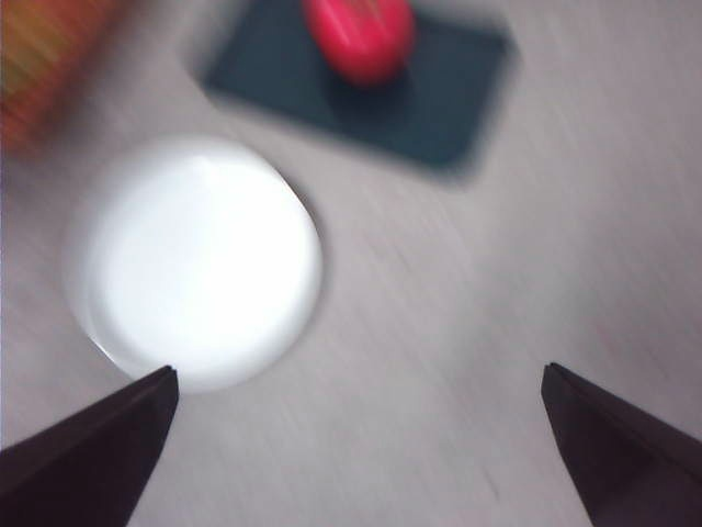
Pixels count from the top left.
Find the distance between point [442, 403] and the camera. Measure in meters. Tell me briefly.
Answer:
The distance from the camera to point [442, 403] is 0.356 m.
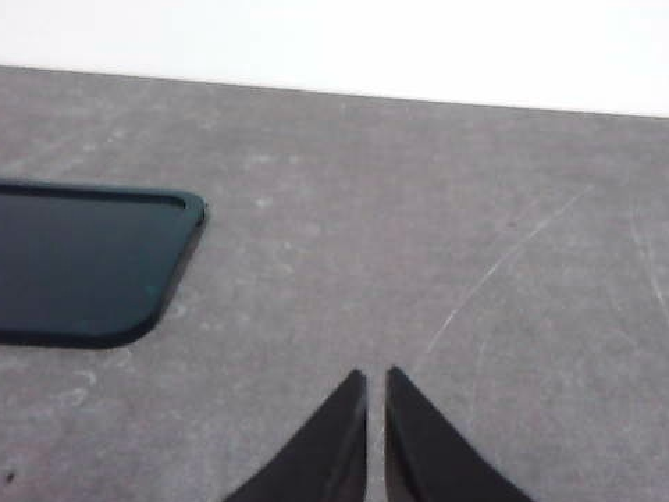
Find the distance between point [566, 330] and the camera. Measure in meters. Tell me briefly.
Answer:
The distance from the camera to point [566, 330] is 0.356 m.
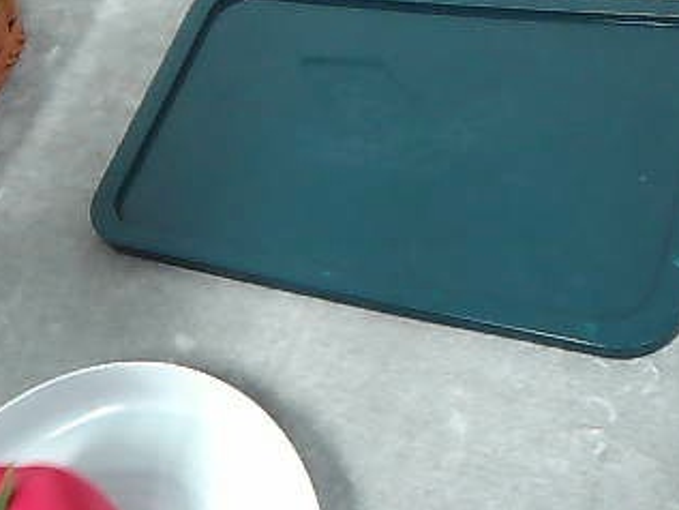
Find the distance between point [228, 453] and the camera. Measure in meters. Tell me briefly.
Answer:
The distance from the camera to point [228, 453] is 0.364 m.
